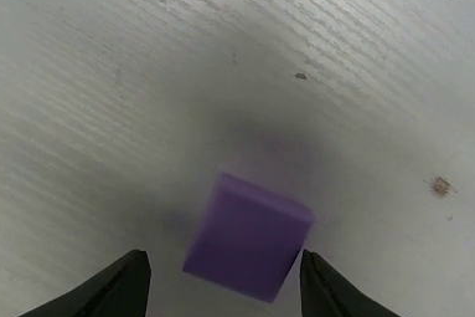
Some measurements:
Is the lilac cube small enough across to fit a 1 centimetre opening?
no
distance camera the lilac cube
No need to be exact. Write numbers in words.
fourteen centimetres
